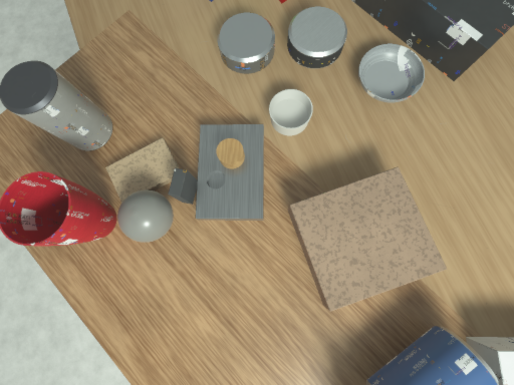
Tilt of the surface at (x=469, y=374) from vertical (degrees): 79°
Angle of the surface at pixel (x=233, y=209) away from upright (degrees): 90°
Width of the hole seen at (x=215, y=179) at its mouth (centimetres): 2.6 centimeters
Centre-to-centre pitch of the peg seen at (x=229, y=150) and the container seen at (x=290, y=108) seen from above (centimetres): 10.5 centimeters
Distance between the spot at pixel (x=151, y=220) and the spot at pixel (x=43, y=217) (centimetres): 13.5 centimeters
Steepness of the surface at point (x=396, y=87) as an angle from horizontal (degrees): 0°
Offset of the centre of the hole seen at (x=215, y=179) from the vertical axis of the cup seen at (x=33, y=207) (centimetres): 17.6 centimeters
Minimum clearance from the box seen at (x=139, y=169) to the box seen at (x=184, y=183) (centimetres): 1.0 centimeters
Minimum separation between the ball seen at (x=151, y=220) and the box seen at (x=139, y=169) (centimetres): 1.0 centimeters
